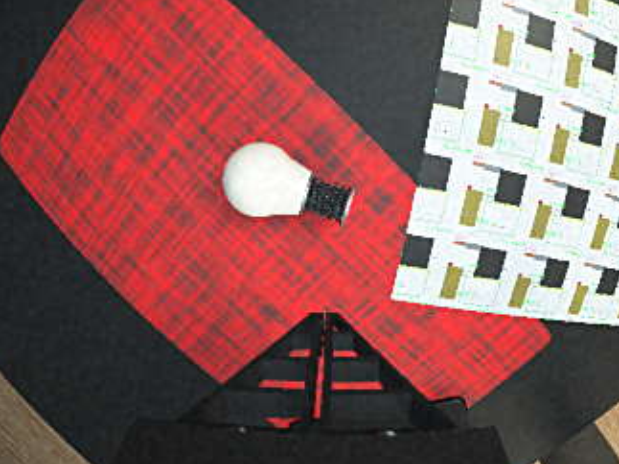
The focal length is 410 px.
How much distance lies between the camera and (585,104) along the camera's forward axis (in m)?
0.220

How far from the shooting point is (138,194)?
0.270 meters

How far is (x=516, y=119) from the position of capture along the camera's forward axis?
230 mm

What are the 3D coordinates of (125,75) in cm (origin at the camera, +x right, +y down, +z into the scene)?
(-12.7, -10.4, 24.7)

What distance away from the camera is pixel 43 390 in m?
0.342

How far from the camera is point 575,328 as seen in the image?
0.266 metres

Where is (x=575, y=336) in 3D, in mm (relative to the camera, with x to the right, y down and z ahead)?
(207, 86, 268)

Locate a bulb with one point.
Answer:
[280,185]

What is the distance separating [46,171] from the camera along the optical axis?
0.897ft

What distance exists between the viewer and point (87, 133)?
0.857ft

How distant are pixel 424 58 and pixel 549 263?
16.5 centimetres

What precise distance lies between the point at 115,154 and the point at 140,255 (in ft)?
0.244

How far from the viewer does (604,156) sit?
0.228 meters
